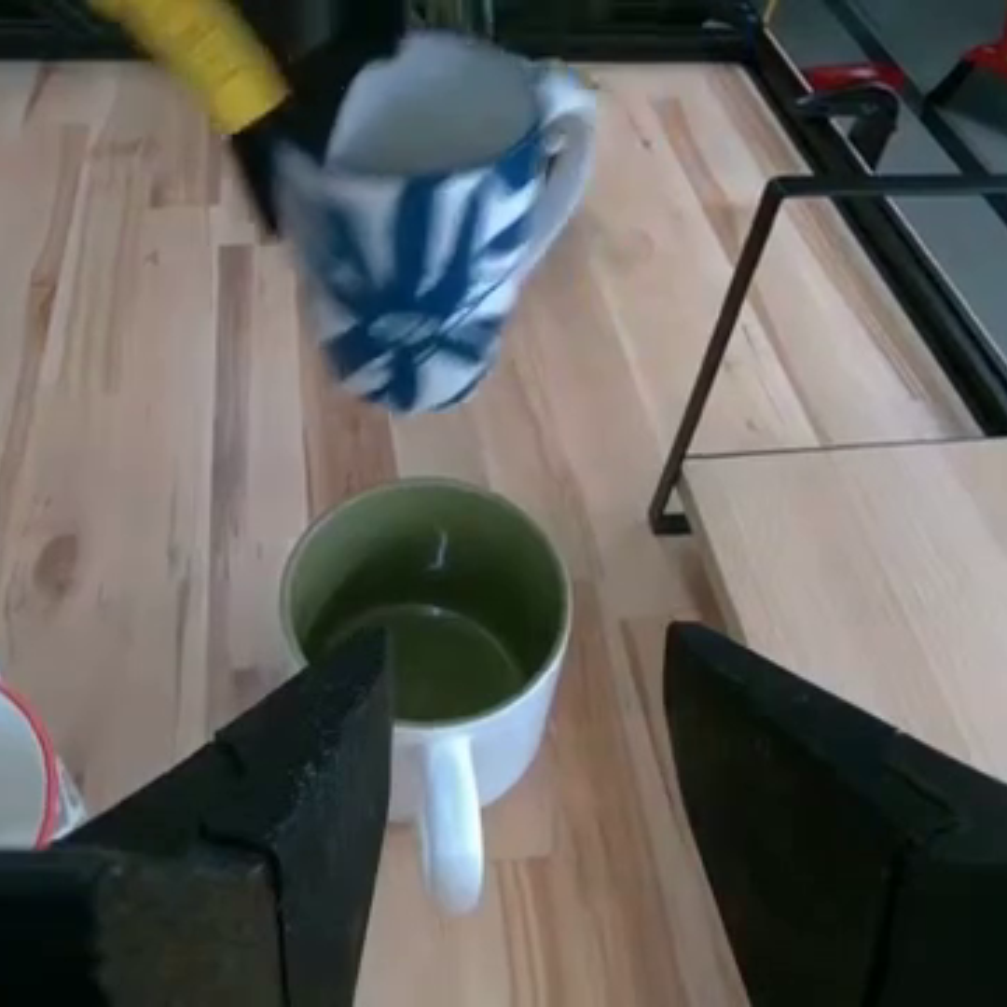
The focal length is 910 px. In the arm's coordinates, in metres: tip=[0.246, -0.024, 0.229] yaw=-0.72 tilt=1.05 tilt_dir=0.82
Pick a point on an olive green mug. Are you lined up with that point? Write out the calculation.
Olive green mug: at (432, 641)
Going straight down, the gripper lands: below the image
Gap right in the image ≈ -0.003 m
Gap up in the image ≈ 0.143 m
Image right, in the arm's axes = (cos(yaw), sin(yaw)) = (cos(-0.72), sin(-0.72)) = (0.752, -0.659)
Image up, in the arm's axes = (-sin(yaw), cos(yaw)) = (0.659, 0.752)
Move = gap right * image right + gap up * image up = -0.003 * (0.752, -0.659) + 0.143 * (0.659, 0.752) = (0.092, 0.110) m
Goal = tip + move = (0.246, -0.024) + (0.092, 0.110) = (0.338, 0.086) m
Distance to move = sqrt(0.092^2 + 0.110^2) = 0.143 m
Lined up (within 0.02 m)? 0.143 >= 0.02, so no
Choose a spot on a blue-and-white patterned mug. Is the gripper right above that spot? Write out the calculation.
Blue-and-white patterned mug: at (432, 227)
Going straight down, the gripper lands: below the image
Gap right in the image ≈ -0.013 m
Gap up in the image ≈ 0.175 m
Image right, in the arm's axes = (cos(yaw), sin(yaw)) = (cos(-0.72), sin(-0.72)) = (0.752, -0.659)
Image up, in the arm's axes = (-sin(yaw), cos(yaw)) = (0.659, 0.752)
Move = gap right * image right + gap up * image up = -0.013 * (0.752, -0.659) + 0.175 * (0.659, 0.752) = (0.106, 0.140) m
Goal = tip + move = (0.246, -0.024) + (0.106, 0.140) = (0.352, 0.116) m
Distance to move = sqrt(0.106^2 + 0.140^2) = 0.176 m
Lined up (within 0.02 m)? 0.176 >= 0.02, so no
